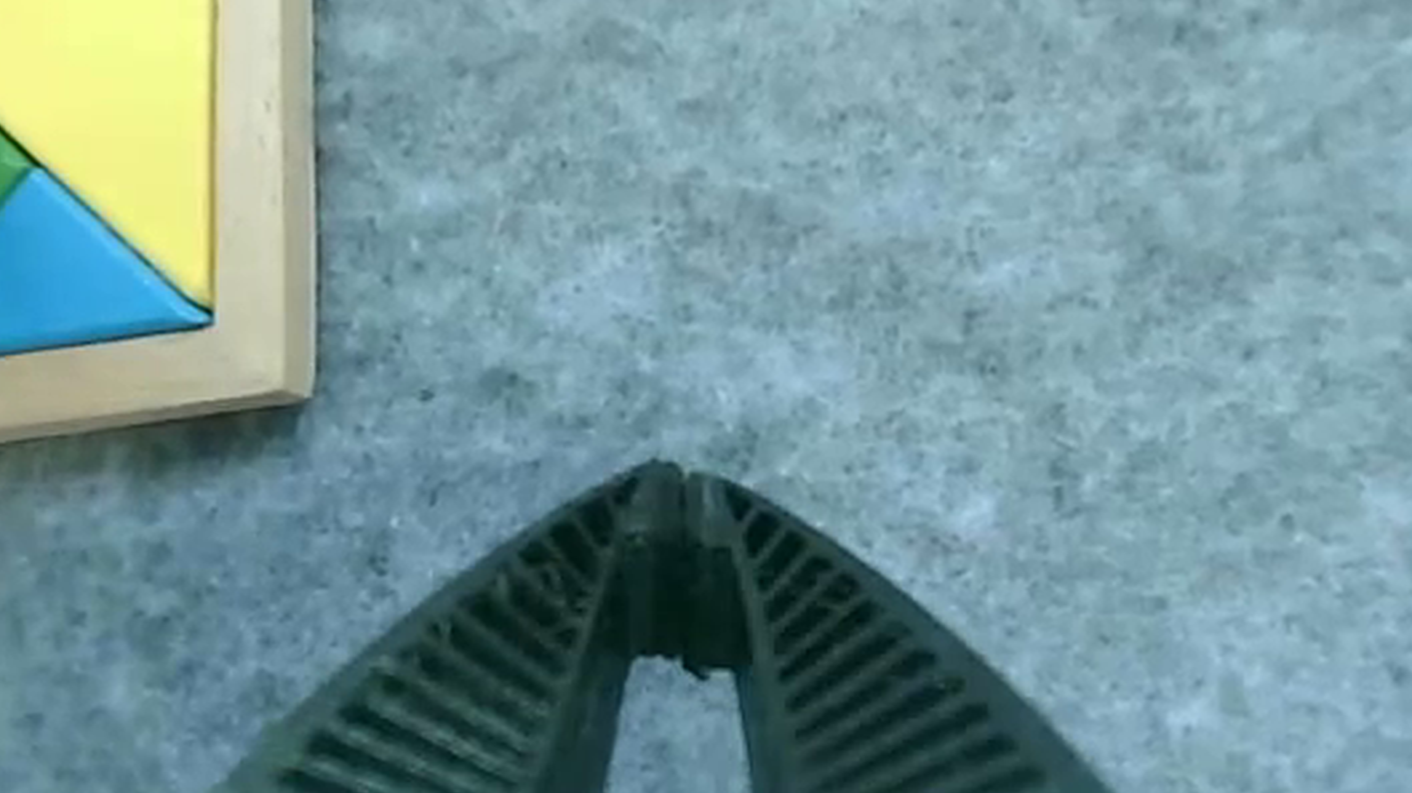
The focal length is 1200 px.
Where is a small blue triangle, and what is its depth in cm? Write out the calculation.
Location: (38, 284)
Edges: (20, 179), (44, 348)
Apparent size = sqrt((44 - 20)^2 + (348 - 179)^2) = 171 px
Physical size: about 2.3 cm
Distance from the camera = focal length * physical size / apparent size = 1200 * 2.3 / 171 = 16.1 cm
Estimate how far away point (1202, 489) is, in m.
0.137
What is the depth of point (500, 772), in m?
0.086
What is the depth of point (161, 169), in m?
0.155
